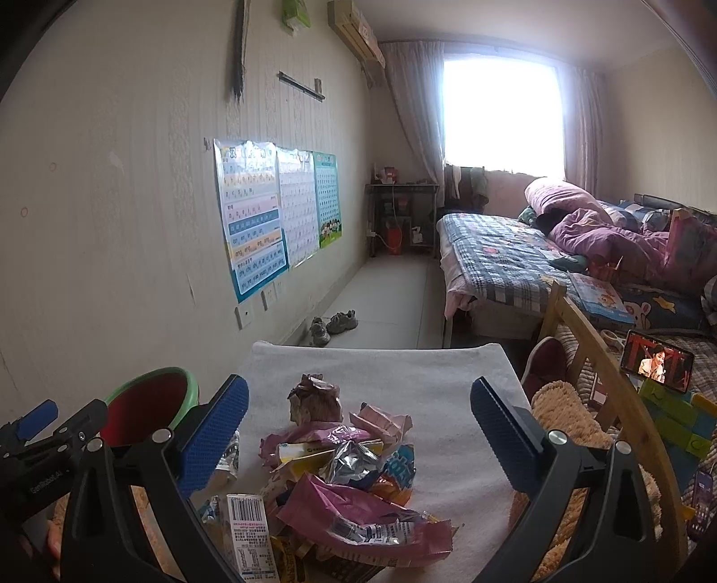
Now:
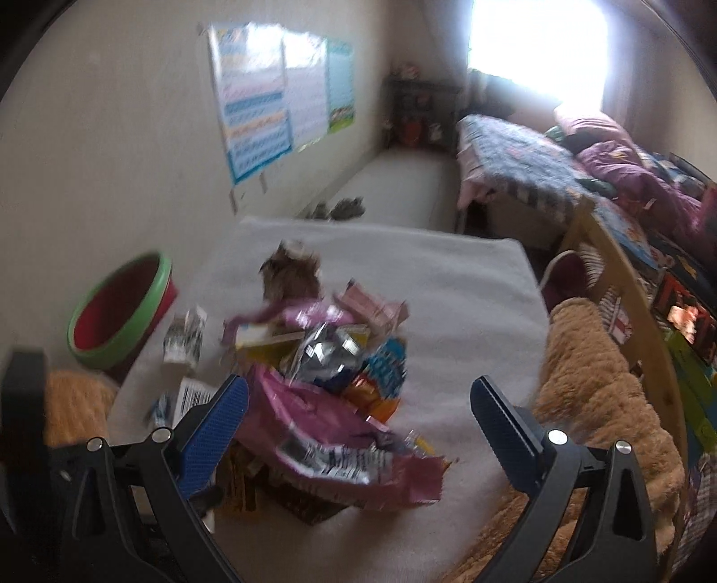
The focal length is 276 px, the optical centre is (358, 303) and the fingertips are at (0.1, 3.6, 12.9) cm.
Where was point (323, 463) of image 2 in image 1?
[363, 536]
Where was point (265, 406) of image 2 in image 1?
[316, 502]
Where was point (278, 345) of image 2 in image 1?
[315, 458]
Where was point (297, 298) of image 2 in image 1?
[322, 420]
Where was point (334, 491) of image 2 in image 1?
[372, 555]
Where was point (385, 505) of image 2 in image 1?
[411, 561]
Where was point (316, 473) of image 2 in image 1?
[359, 543]
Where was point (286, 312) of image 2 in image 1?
[319, 434]
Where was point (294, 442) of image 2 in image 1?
[340, 524]
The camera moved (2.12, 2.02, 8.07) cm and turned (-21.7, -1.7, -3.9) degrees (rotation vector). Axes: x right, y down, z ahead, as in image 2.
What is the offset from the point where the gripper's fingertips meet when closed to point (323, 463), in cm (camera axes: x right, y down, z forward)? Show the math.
Same point in image 1: (363, 536)
Lens distortion: too large to triangulate
Depth ≈ 15.1 cm
Right of the camera ≈ -2.2 cm
Down from the camera ≈ 10.1 cm
From the fingertips = (right, down, depth) − fingertips = (-2.2, 10.1, 15.1) − (0.1, 3.6, 12.9) = (-2.3, 6.5, 2.2) cm
Would the fingertips close on that exact spot? no
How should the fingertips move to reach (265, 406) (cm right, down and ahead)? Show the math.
Same point in image 1: (316, 502)
Lens distortion: too large to triangulate
Depth ≈ 16.4 cm
Right of the camera ≈ -6.1 cm
Down from the camera ≈ 6.7 cm
From the fingertips = (right, down, depth) − fingertips = (-6.1, 6.7, 16.4) − (0.1, 3.6, 12.9) = (-6.2, 3.1, 3.5) cm
Would the fingertips close on that exact spot? no
